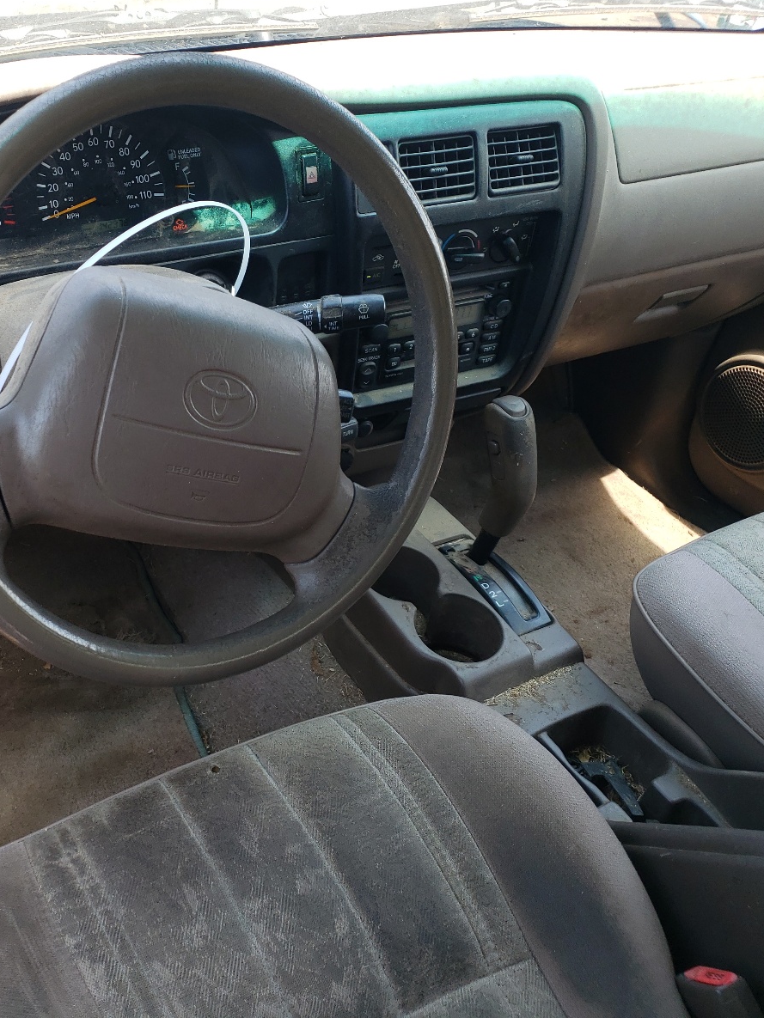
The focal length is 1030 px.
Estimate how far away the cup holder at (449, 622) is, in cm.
101.8
